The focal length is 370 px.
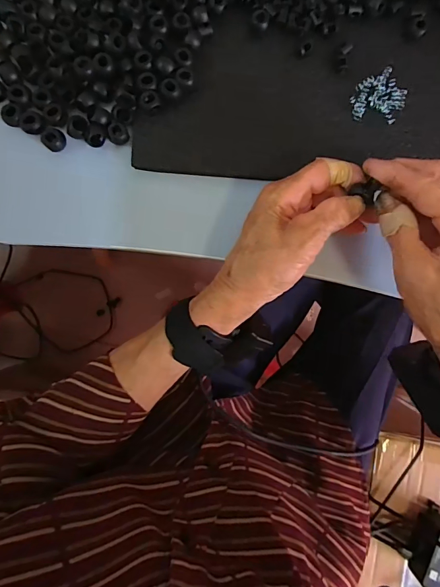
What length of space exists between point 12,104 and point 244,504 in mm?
376

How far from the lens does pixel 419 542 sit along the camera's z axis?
522 millimetres

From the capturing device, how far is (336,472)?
16.85 inches

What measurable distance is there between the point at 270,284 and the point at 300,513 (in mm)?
265

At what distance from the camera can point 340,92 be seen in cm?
28.4

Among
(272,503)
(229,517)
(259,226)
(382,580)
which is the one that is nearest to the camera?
(259,226)

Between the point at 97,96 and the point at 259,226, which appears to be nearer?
the point at 259,226

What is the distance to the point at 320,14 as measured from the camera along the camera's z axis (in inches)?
10.97

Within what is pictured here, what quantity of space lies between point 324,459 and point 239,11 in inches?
17.81

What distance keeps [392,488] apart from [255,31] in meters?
0.585

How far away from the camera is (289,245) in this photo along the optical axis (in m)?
0.233

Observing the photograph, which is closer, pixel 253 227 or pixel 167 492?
pixel 253 227

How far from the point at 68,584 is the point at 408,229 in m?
0.274

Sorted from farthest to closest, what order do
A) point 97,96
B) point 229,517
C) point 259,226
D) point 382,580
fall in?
1. point 382,580
2. point 229,517
3. point 97,96
4. point 259,226

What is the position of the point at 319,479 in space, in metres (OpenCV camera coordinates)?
(0.111, 0.193, 0.426)

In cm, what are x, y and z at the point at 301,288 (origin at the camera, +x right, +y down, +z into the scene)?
(11.1, -1.3, 48.4)

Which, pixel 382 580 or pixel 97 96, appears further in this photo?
pixel 382 580

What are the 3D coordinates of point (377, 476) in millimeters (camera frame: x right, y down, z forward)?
(227, 249, 549)

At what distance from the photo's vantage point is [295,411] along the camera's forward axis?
0.460 m

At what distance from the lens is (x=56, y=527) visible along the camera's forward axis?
0.776 ft

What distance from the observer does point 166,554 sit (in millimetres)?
243

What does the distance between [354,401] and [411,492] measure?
0.208m
